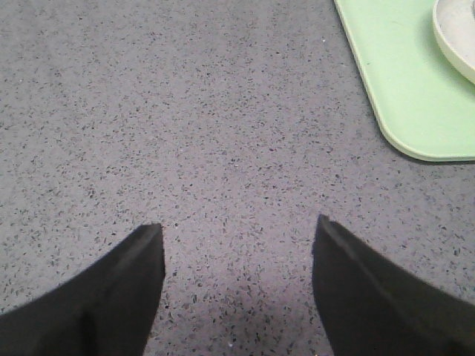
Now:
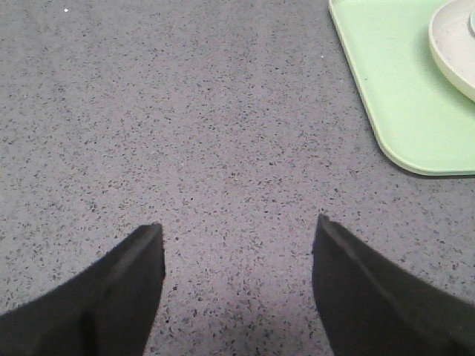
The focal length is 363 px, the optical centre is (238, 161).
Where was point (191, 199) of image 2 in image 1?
[190, 185]
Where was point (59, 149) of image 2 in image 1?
[55, 134]
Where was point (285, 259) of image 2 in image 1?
[285, 245]
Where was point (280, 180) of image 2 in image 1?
[280, 166]
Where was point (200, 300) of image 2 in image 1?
[199, 285]
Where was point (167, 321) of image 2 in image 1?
[166, 307]
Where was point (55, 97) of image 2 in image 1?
[51, 82]
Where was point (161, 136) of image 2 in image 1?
[160, 121]
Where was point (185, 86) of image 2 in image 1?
[183, 70]
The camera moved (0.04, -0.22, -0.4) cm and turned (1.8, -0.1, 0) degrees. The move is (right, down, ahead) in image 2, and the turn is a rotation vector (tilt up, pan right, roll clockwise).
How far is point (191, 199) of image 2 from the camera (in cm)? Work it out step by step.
In image 1: (190, 185)
Lens distortion: small
With the camera's turn undone = (190, 185) rotated by (-1.8, 0.1, 0) degrees = (191, 196)
Parallax in y = 196 - 199 = -3 px, too small to triangulate
Depth ≈ 26.7 cm
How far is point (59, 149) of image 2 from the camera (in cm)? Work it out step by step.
In image 1: (55, 134)
Lens distortion: small
With the camera's turn undone = (55, 134) rotated by (-1.8, 0.1, 0) degrees = (56, 145)
Parallax in y = 145 - 149 = -4 px, too small to triangulate
Depth ≈ 29.3 cm
